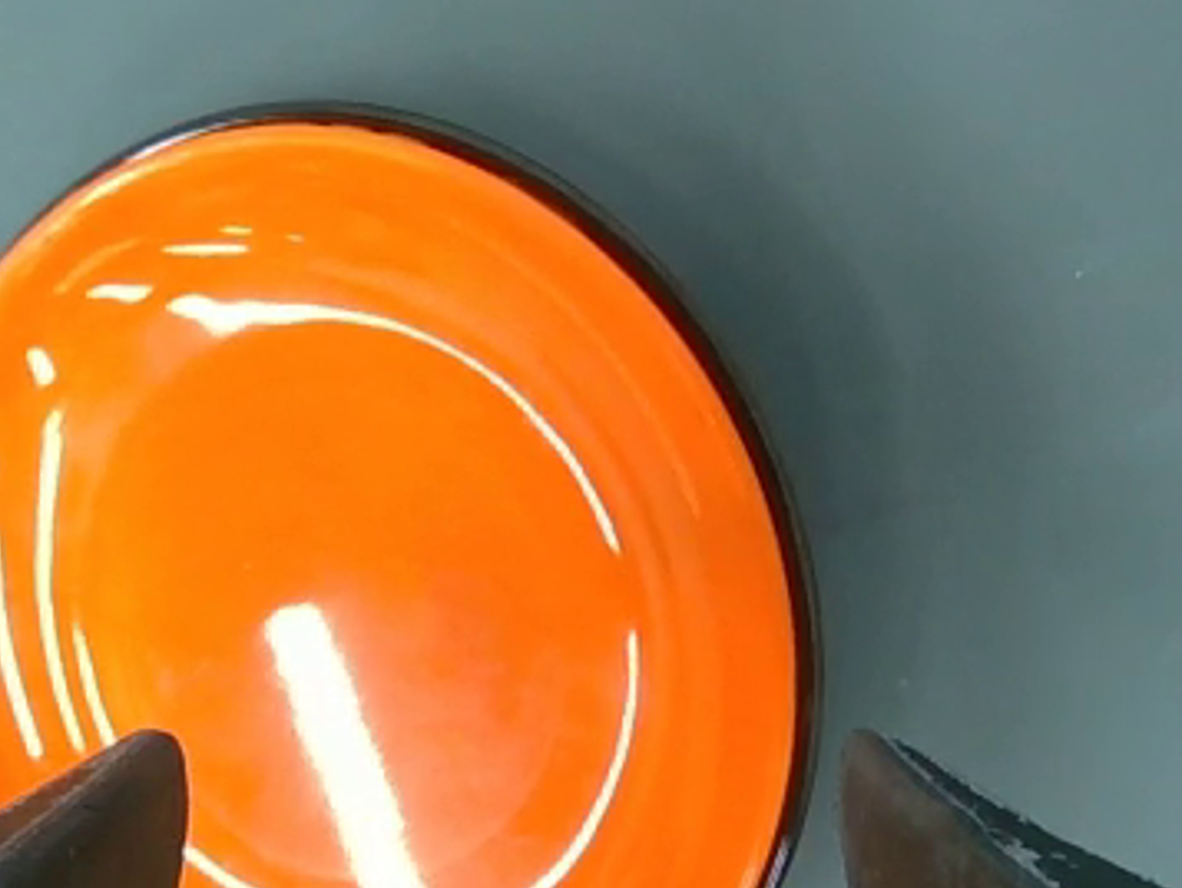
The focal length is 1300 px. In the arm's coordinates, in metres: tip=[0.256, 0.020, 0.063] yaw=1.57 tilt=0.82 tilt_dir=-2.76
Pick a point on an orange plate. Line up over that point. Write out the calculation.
Orange plate: pixel (326, 462)
Where the gripper would land: (618, 687)
Error right in the image ≈ -0.048 m
Error up in the image ≈ 0.031 m
Image right, in the arm's axes = (cos(yaw), sin(yaw)) = (cos(1.57), sin(1.57)) = (0.001, 1.000)
Image up, in the arm's axes = (-sin(yaw), cos(yaw)) = (-1.000, 0.001)
Move = error right × image right + error up × image up = -0.048 × (0.001, 1.000) + 0.031 × (-1.000, 0.001) = (-0.031, -0.048) m
New position = tip + move = (0.256, 0.020) + (-0.031, -0.048) = (0.225, -0.028) m
Distance to move = √((-0.031)² + (-0.048)²) = 0.057 m
Lined up before the move (within 0.02 m)? 0.057 ≥ 0.02, so no
